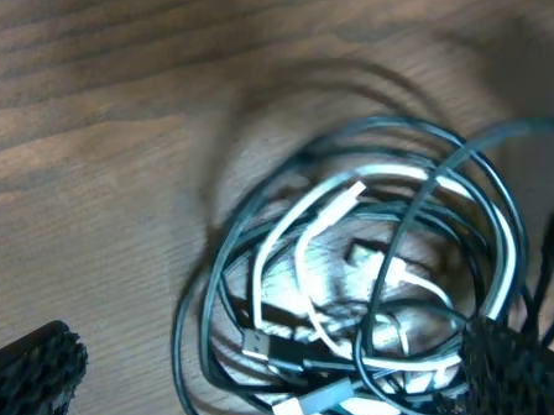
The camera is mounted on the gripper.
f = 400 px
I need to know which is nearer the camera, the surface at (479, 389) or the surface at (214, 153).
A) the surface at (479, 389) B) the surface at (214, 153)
A) the surface at (479, 389)

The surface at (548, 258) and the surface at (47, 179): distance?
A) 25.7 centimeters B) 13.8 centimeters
A) 25.7 centimeters

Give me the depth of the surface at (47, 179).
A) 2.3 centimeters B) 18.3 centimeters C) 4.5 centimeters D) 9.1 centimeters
B) 18.3 centimeters

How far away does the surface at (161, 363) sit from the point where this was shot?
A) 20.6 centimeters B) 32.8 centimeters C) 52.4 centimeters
A) 20.6 centimeters

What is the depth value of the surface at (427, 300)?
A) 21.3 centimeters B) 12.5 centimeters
A) 21.3 centimeters

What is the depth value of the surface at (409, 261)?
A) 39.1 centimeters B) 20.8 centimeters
B) 20.8 centimeters

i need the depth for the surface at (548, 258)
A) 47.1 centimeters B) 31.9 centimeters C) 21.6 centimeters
C) 21.6 centimeters

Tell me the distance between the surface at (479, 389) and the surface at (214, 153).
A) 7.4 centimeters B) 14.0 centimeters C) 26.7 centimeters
B) 14.0 centimeters

